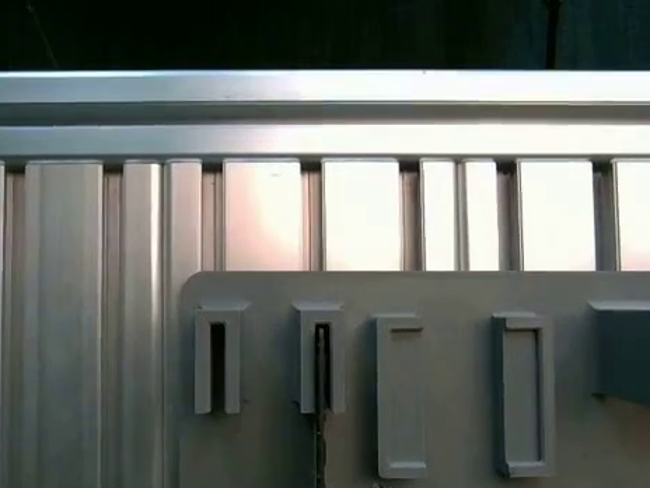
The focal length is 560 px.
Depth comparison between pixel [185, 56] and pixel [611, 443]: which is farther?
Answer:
pixel [185, 56]
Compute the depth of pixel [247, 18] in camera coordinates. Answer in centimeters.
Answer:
about 106.5 centimeters
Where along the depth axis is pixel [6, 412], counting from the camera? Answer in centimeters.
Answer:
about 20.1 centimeters
